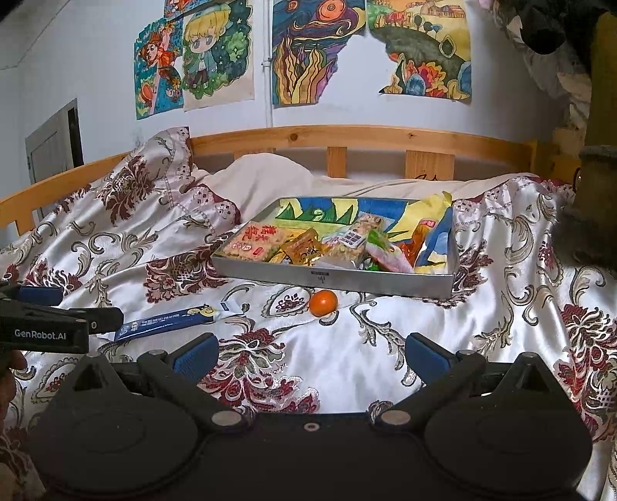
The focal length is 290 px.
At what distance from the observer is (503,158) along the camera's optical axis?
0.540 meters

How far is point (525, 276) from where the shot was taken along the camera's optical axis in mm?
315

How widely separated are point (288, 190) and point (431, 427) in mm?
622

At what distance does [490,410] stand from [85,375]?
11.1cm

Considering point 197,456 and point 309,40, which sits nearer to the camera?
point 197,456

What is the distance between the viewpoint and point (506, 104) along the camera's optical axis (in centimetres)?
51.8

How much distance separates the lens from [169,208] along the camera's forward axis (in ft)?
1.857

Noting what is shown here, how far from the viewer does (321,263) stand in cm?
37.0

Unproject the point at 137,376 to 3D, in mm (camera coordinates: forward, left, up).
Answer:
(73, 54, -34)

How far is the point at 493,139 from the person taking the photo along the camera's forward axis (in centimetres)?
52.8

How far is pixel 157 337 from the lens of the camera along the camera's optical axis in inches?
11.70

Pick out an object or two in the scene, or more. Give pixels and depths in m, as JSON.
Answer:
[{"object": "orange fruit", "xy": [324, 303], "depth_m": 0.332}, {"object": "grey tray", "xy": [347, 279], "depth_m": 0.358}]

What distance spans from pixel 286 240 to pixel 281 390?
0.908 feet

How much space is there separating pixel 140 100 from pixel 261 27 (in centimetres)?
52.6

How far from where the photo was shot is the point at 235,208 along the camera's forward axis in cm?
58.3

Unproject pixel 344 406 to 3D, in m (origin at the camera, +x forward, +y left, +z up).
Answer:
(0.227, -0.028, -0.121)

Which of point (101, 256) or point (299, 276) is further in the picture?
point (101, 256)

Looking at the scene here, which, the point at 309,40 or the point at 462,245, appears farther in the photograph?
the point at 309,40
